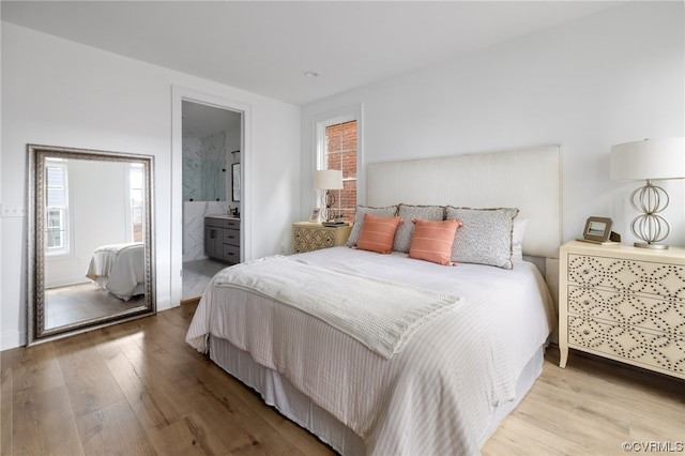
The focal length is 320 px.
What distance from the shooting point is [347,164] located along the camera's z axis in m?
4.17

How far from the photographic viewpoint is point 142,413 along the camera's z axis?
1.73m

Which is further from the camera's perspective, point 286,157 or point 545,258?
point 286,157

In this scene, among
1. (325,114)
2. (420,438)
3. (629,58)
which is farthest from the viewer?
(325,114)

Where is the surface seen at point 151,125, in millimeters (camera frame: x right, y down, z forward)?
(-1938, -1037, 3229)

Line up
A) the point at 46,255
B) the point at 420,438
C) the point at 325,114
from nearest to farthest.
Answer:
the point at 420,438 → the point at 46,255 → the point at 325,114

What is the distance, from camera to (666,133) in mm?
2100

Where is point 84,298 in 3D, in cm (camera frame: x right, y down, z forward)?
(-235, 64, 289)

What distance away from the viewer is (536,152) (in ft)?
8.36

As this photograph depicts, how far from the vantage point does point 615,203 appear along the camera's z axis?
2.27m

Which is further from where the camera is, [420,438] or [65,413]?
[65,413]

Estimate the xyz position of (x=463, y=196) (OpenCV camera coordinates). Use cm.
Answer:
(113, -29, 297)

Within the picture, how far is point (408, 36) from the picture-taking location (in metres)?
2.66

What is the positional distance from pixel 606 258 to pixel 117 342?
362 centimetres

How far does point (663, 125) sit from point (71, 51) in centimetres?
458

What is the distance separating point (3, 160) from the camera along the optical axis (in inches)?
96.1

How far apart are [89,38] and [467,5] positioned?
120 inches

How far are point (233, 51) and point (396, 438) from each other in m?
3.20

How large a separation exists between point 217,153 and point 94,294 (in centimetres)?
420

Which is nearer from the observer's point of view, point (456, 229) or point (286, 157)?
point (456, 229)

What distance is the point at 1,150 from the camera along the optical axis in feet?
7.98

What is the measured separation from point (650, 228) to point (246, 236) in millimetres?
3827

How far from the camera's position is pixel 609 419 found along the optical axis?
1.68m
